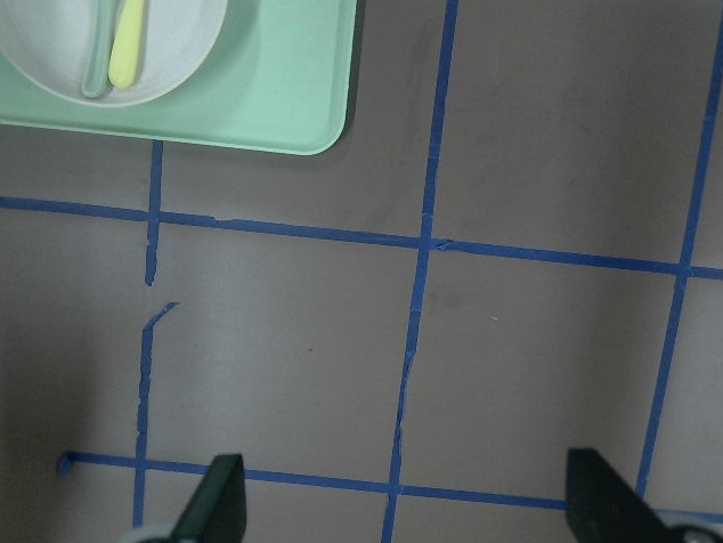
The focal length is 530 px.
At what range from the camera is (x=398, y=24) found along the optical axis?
1.485 ft

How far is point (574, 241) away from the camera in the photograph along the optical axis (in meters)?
0.476

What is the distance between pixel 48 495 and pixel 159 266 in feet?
0.826

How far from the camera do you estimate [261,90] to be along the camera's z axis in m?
0.458

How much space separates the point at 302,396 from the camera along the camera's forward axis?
19.45 inches

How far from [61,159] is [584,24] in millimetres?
470

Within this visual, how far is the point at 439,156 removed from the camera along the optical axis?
1.531 feet

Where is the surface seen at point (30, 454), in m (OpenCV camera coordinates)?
(-0.315, 0.174, 0.501)

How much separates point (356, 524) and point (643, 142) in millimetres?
441

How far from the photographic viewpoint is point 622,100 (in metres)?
0.461

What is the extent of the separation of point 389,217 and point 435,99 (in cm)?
10.9

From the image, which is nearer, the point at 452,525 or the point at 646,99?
the point at 646,99

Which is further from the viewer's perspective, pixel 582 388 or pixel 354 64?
pixel 582 388

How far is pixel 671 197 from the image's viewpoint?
0.471m

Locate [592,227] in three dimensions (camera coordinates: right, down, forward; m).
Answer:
(0.207, -0.039, 0.475)

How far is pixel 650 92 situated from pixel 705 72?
0.050m

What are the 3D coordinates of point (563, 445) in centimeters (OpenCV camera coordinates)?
(19.2, 16.5, 50.1)

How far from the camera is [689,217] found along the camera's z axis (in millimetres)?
474

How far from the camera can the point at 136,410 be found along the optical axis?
495mm

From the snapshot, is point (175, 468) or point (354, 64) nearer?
point (354, 64)

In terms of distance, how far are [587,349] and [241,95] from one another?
38.7 cm
